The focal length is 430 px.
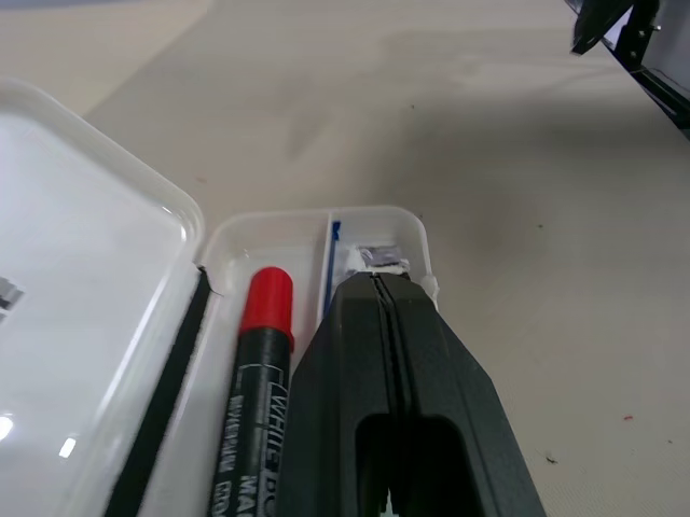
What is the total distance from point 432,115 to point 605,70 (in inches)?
5.49

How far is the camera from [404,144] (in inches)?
9.98

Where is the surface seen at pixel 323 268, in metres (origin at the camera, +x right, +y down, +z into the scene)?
(-0.008, 0.003, 0.167)

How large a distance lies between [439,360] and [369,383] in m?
0.012

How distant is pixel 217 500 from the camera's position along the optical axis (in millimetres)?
109

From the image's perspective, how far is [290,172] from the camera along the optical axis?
0.788ft

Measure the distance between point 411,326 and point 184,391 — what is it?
99 millimetres

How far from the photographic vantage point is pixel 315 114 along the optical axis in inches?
11.55

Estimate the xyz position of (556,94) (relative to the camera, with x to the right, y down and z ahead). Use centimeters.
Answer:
(14.5, -11.3, 28.4)

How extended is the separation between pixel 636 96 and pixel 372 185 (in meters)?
0.195

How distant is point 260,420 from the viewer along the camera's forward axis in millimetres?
122

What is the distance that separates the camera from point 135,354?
0.139 metres

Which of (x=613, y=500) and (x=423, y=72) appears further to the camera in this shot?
(x=423, y=72)

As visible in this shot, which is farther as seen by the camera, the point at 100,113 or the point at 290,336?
the point at 100,113

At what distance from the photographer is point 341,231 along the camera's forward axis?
7.18 inches

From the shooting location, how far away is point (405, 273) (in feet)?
0.545

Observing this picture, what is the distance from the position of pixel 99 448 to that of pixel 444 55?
0.358 metres

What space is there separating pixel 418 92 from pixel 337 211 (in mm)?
169

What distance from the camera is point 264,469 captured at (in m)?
0.114

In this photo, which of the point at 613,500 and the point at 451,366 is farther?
the point at 613,500

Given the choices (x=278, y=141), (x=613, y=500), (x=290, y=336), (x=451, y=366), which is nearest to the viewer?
(x=451, y=366)

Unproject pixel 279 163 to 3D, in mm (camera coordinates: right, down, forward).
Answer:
(-38, -57, 250)

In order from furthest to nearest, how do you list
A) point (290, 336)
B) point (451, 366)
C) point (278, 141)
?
point (278, 141) > point (290, 336) > point (451, 366)
